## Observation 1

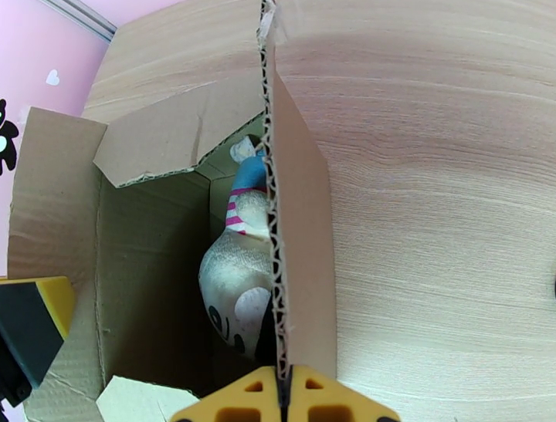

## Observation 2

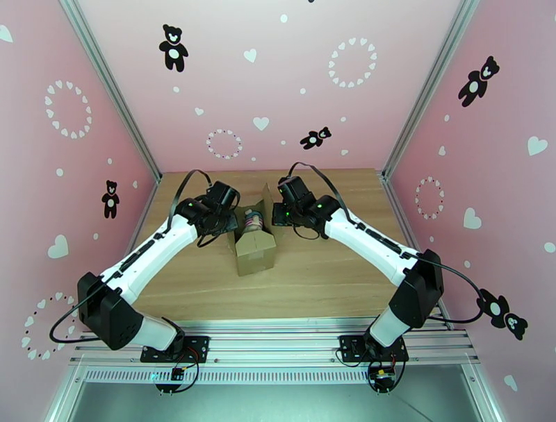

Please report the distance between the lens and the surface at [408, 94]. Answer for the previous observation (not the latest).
approx. 29.8 centimetres
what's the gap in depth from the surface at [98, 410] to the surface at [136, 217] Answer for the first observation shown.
approx. 7.2 centimetres
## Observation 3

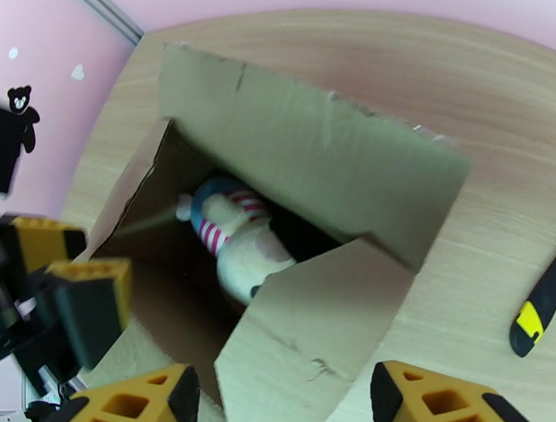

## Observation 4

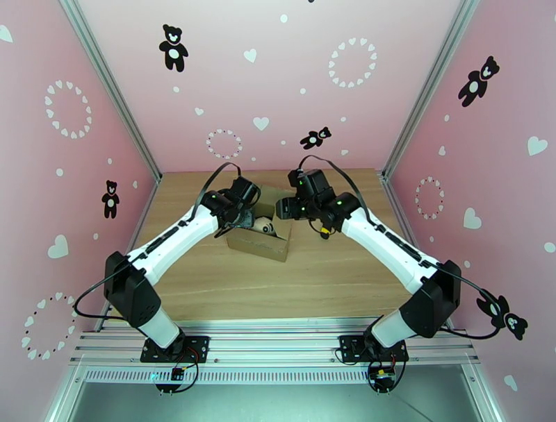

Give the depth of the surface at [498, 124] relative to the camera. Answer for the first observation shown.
approx. 25.6 centimetres
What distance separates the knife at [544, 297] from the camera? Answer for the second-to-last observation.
approx. 22.2 centimetres
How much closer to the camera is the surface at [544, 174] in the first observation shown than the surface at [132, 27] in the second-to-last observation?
37.6 centimetres
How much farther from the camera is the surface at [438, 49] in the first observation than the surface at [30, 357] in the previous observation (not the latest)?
18.3 centimetres
